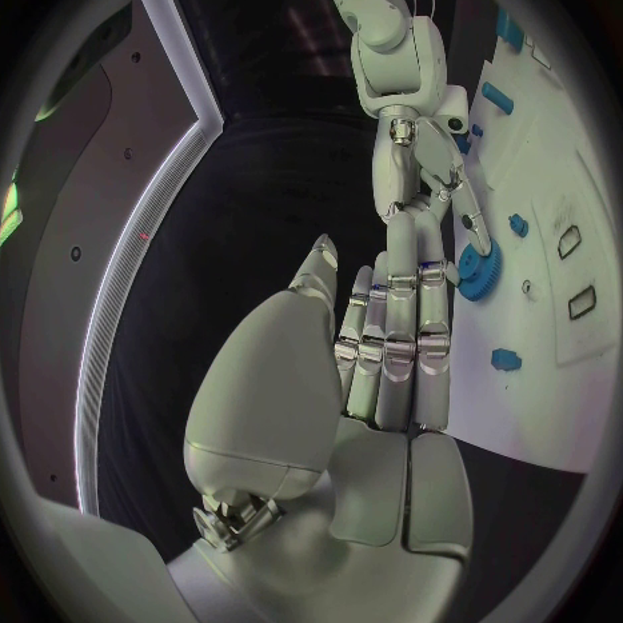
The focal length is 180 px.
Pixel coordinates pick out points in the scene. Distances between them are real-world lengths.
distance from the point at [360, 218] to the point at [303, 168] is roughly 40 cm
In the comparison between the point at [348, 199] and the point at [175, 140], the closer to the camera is the point at [348, 199].
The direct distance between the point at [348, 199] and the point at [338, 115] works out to 68 cm.
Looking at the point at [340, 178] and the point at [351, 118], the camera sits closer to the point at [340, 178].
